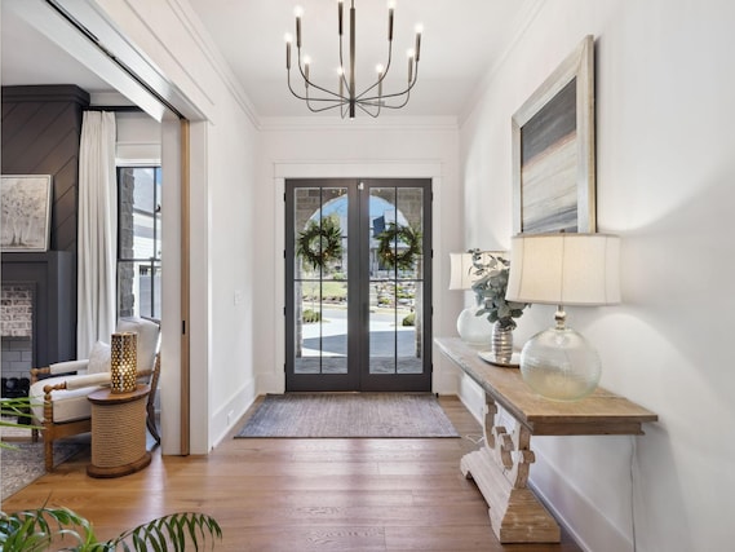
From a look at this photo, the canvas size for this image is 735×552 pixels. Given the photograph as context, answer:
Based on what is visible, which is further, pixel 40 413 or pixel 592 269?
pixel 40 413

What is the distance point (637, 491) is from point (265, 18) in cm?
301

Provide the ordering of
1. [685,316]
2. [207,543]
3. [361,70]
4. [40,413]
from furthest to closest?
[361,70]
[40,413]
[207,543]
[685,316]

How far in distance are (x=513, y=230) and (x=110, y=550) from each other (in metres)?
2.50

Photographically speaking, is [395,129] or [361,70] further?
[395,129]

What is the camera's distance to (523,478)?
194cm

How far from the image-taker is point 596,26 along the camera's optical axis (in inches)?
71.0

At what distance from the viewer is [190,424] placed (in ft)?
8.96

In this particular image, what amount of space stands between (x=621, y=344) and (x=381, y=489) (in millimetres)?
1483

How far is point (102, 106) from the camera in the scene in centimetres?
371

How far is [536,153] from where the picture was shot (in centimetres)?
233

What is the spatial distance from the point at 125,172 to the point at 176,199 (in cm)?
171

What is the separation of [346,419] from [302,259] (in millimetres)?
1632

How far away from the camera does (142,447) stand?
259cm

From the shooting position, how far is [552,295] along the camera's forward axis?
4.87 ft

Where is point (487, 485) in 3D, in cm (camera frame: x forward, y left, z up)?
(215, -62, -108)

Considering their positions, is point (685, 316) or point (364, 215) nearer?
point (685, 316)

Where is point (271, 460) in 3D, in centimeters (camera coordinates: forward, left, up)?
(267, 62, -120)

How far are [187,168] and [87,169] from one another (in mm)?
1629

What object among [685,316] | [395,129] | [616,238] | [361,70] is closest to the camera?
[685,316]

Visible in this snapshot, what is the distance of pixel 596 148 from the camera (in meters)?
1.79

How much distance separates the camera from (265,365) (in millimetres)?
4132

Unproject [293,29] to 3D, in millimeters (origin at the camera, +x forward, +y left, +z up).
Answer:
(2638, 474, 1580)
